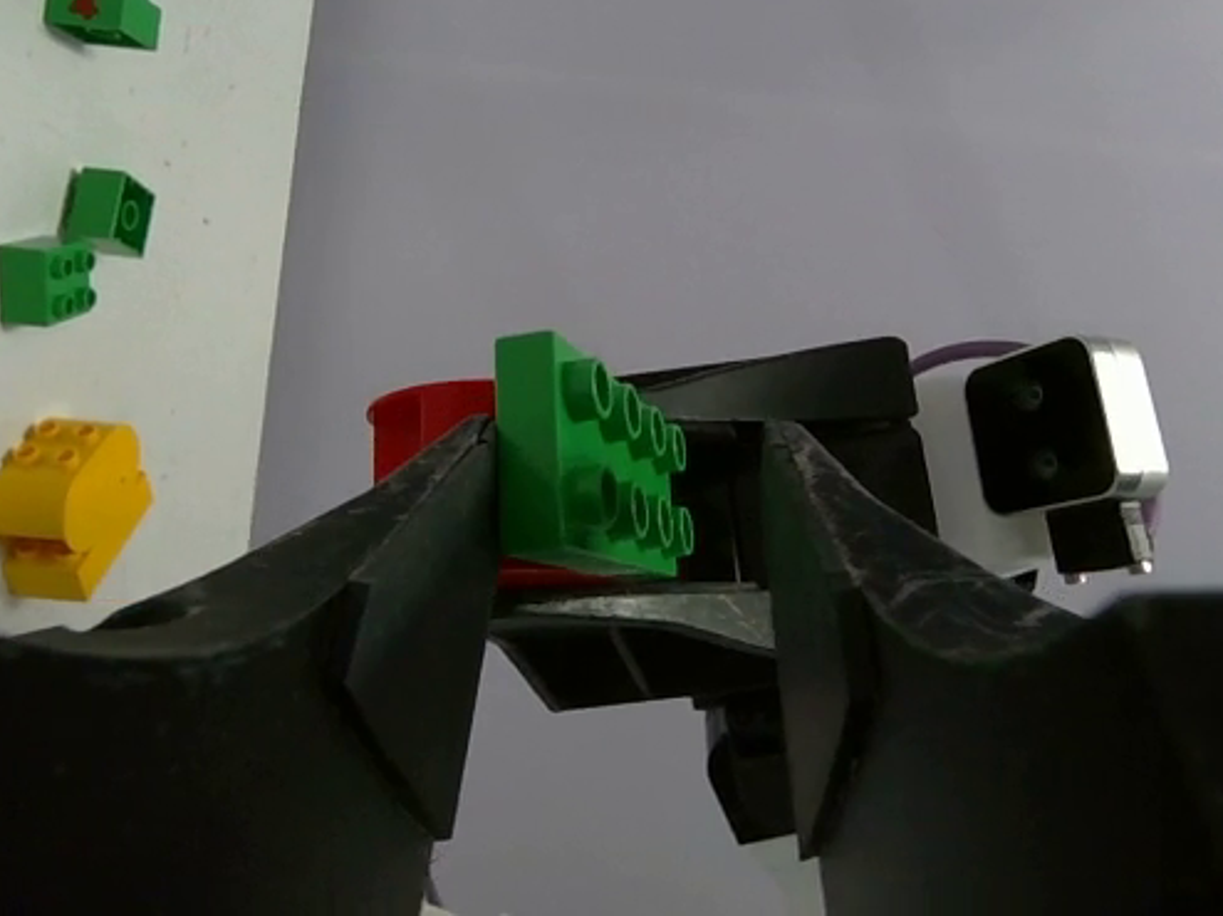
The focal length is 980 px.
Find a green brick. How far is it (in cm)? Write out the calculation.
Position in the image: (110, 204)
Endpoints: (67, 203), (150, 219)
Apparent span = sqrt((150 - 67)^2 + (219 - 203)^2) = 85 px
Physical span: about 3.6 cm
Depth = focal length * physical span / apparent span = 980 * 3.6 / 85 = 41.5 cm
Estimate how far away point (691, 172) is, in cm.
78.7
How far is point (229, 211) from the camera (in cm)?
60.0
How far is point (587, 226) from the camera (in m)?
0.78
